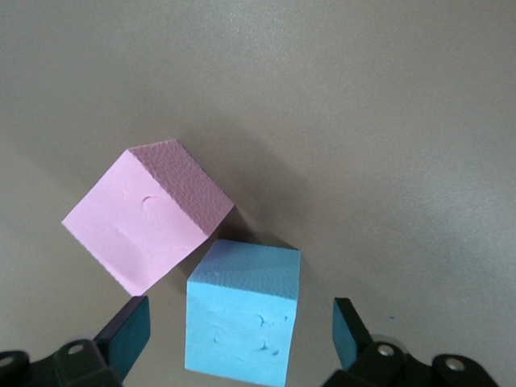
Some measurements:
Straight-line range from the fingertips to the light blue block at (243,288): 0.5 inches.
